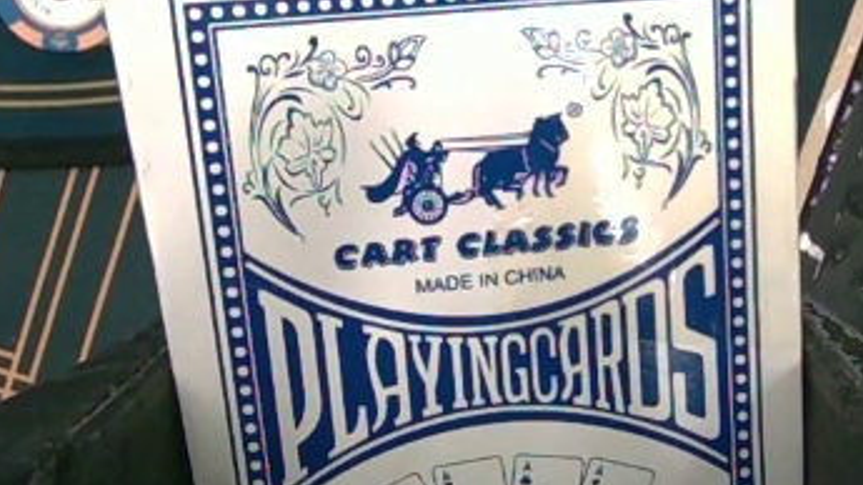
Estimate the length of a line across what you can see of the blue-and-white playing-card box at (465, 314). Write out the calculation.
Physical span: about 6.2 cm
Edge pixels: (167, 326), (797, 301)
Span in pixels = sqrt((797 - 167)^2 + (326 - 301)^2) = 630 px
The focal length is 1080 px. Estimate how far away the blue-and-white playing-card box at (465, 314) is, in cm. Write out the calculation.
Distance = focal length * physical span / span in pixels = 1080 * 6.2 / 630 = 10.6 cm
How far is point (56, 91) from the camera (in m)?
0.32
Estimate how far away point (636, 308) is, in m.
0.11
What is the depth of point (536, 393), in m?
0.11
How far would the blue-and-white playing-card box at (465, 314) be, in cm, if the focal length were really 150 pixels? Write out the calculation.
Distance = focal length * physical span / span in pixels = 150 * 6.2 / 630 = 1.5 cm
